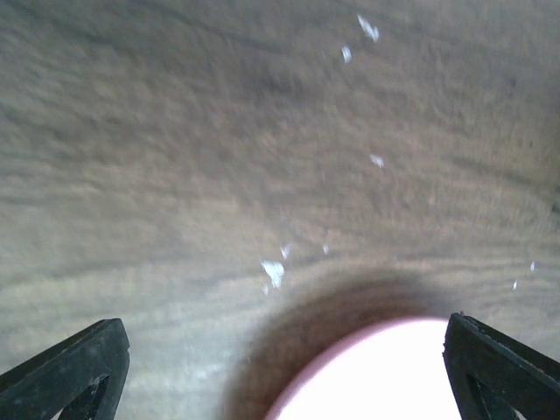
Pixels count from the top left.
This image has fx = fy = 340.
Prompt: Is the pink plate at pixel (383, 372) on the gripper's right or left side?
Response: right

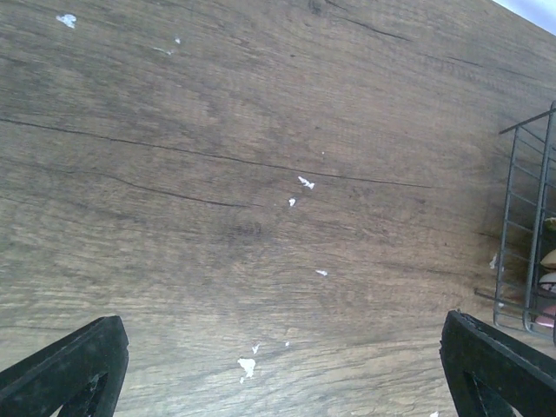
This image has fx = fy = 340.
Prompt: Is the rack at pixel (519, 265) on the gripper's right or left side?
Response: right

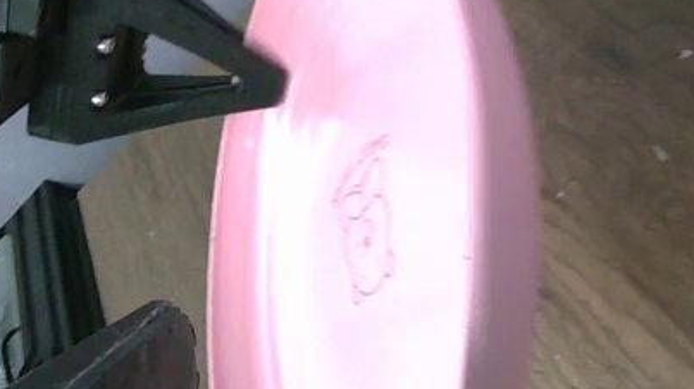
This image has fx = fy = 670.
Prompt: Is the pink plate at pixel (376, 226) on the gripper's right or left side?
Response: left

